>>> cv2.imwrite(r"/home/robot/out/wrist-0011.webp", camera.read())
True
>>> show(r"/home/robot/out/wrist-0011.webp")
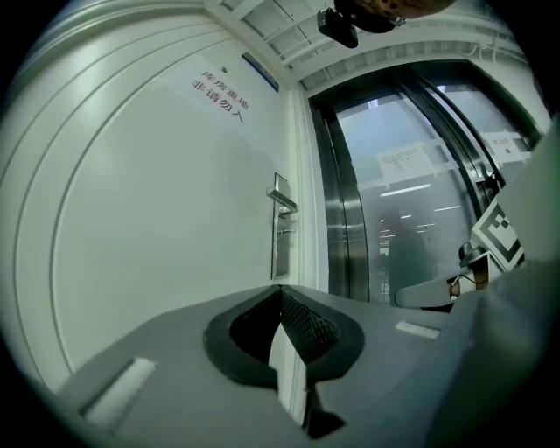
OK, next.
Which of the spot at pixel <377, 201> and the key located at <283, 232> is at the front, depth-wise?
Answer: The key located at <283, 232>
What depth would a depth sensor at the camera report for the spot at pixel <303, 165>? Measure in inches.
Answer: About 20.1 in
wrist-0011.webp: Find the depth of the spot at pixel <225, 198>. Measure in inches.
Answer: About 10.3 in
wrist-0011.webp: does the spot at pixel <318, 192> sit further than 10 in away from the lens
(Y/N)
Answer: Y
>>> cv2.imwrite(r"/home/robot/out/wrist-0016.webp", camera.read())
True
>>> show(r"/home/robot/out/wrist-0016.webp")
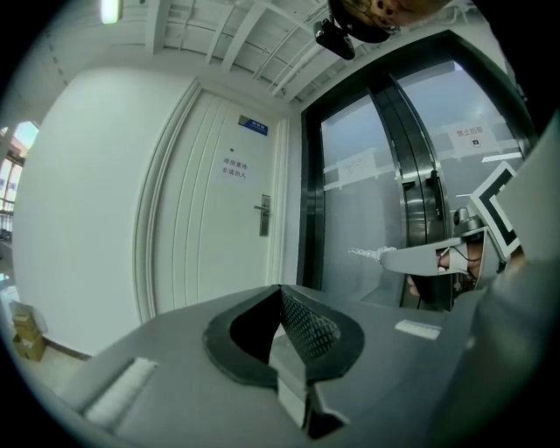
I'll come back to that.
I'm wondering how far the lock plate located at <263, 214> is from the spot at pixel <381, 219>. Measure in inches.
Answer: About 32.0 in
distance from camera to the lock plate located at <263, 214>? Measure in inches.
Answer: About 39.4 in
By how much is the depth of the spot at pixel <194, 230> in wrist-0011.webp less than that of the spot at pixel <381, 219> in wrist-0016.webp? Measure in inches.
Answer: 20.0 in
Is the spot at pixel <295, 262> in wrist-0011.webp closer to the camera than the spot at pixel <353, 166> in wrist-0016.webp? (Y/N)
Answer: Y
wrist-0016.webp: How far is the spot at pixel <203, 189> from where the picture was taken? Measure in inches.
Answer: About 30.4 in
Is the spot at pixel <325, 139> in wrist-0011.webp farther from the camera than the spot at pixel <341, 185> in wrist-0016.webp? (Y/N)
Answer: N
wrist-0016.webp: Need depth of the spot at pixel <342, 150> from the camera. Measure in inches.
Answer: About 39.1 in
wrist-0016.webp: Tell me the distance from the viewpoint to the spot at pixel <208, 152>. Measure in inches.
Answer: About 31.1 in
